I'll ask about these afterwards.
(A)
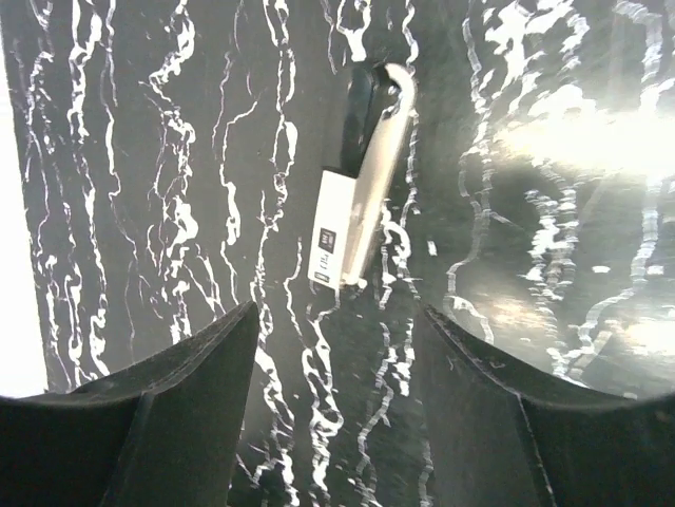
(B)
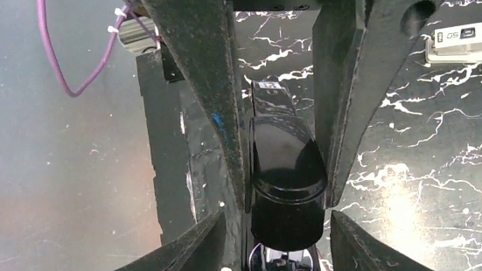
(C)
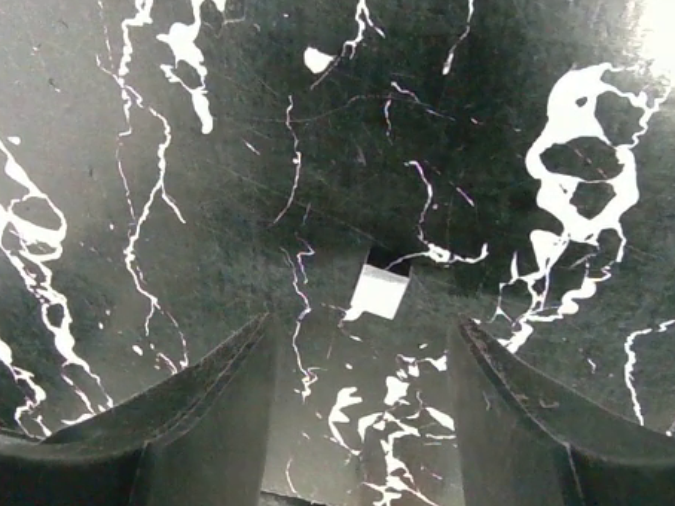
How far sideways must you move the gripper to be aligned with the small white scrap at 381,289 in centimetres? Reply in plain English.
With respect to the gripper tips, the lateral displacement of the small white scrap at 381,289 is 0.5 cm right.

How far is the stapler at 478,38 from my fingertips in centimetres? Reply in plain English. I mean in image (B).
The gap between the jaw tips and the stapler at 478,38 is about 37.5 cm.

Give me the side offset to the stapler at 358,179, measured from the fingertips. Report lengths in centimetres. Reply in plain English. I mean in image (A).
Seen from the wrist camera, the stapler at 358,179 is offset from the fingertips by 1.4 cm right.

